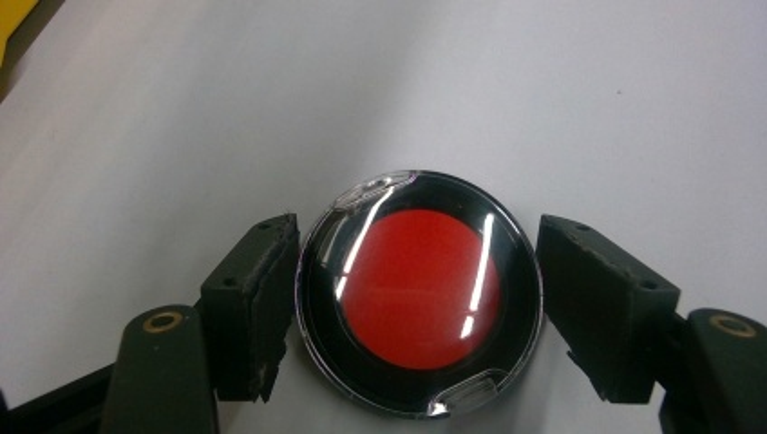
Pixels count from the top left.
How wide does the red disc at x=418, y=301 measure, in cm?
3.4 centimetres

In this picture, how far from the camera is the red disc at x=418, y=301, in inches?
3.4 inches

